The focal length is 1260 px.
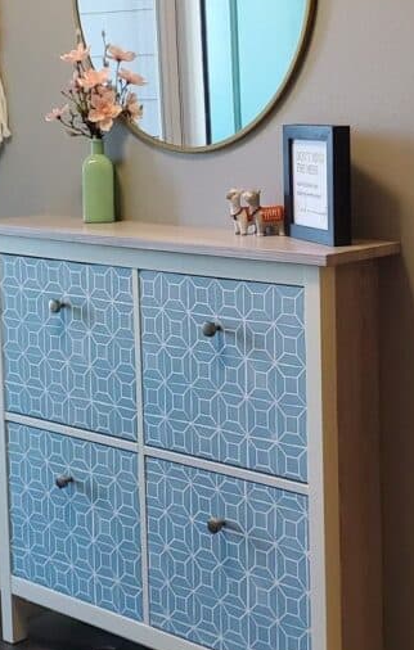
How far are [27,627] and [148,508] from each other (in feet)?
2.11

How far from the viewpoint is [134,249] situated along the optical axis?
2.44 metres

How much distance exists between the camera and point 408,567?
236 centimetres

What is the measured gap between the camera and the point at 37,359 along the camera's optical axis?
2726mm

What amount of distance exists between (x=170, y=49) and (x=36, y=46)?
1.50 feet

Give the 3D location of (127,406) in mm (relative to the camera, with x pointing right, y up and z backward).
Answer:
(-159, -164, -2537)

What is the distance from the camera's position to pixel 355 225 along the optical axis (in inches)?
91.2

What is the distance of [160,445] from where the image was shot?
2483mm

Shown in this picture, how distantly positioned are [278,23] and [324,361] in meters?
0.67

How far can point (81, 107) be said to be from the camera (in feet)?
8.81

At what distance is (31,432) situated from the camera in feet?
9.12

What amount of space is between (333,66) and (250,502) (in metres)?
0.82

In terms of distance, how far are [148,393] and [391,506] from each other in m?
0.52

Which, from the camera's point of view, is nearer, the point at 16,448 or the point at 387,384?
the point at 387,384

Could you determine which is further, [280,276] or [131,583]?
[131,583]

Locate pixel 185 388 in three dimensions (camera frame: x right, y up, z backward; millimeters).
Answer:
(-40, -121, -2408)

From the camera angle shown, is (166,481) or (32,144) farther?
(32,144)

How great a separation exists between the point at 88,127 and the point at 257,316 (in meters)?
0.70

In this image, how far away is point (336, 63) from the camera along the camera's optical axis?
230cm

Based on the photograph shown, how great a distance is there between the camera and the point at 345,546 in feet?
7.51

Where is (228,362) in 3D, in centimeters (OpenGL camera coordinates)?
(4, -7, -232)
